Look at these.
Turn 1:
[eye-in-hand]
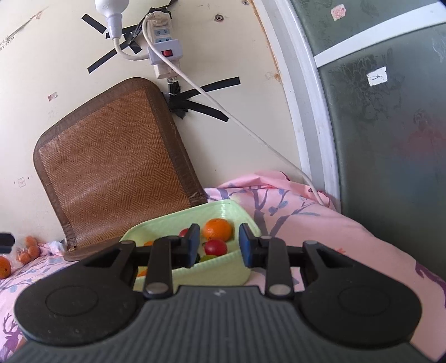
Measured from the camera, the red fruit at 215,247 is 240 millimeters away.
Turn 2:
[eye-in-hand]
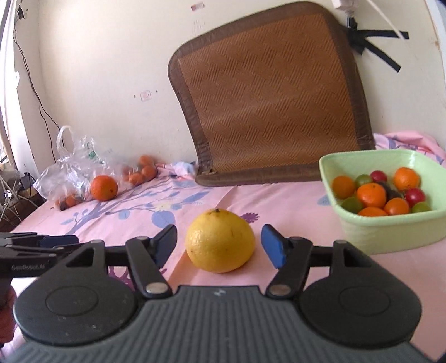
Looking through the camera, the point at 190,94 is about 431 millimeters away.
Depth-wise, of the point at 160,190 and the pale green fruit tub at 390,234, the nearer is the pale green fruit tub at 390,234.
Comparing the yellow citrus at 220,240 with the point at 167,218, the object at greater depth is the point at 167,218.
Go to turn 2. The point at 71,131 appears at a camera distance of 456 millimeters.
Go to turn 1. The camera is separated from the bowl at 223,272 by 174 millimeters.
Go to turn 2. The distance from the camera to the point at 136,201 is 401 millimeters.
